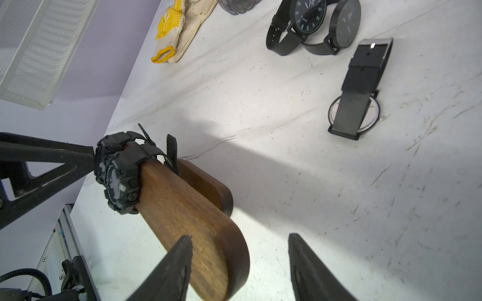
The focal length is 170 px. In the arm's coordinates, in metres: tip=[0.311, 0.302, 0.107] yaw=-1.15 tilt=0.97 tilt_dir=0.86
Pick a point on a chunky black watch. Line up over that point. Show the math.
Chunky black watch: pixel (298, 18)
Going straight down, the gripper lands at: (287, 233)
Error right in the image ≈ 0.047 m
Error up in the image ≈ 0.193 m
Image right, in the arm's axes = (cos(yaw), sin(yaw)) = (cos(-1.15), sin(-1.15)) = (0.408, -0.913)
Image up, in the arm's axes = (-sin(yaw), cos(yaw)) = (0.913, 0.408)
Move = error right × image right + error up × image up = 0.047 × (0.408, -0.913) + 0.193 × (0.913, 0.408) = (0.195, 0.036) m
Goal = tip + move = (0.311, 0.302) + (0.195, 0.036) = (0.506, 0.338) m
Distance to move = √(0.195² + 0.036²) = 0.198 m
Lined up before the move (within 0.02 m)? 0.198 ≥ 0.02, so no
